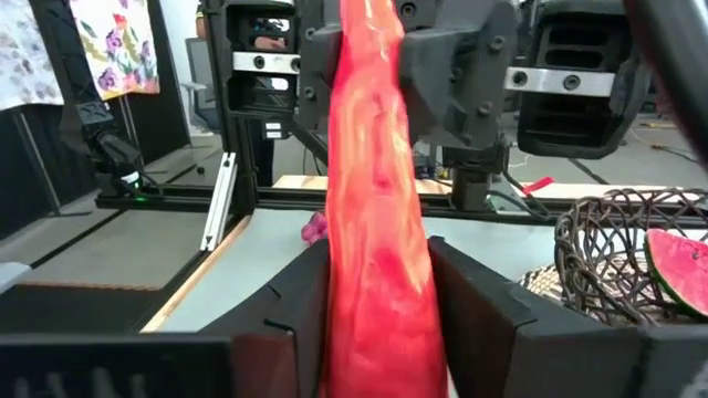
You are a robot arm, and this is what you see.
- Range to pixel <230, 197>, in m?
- approx. 0.532 m
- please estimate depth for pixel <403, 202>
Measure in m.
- approx. 0.090 m
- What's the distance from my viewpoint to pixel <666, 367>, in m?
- approx. 0.035 m
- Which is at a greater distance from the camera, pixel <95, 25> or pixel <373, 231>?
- pixel <95, 25>
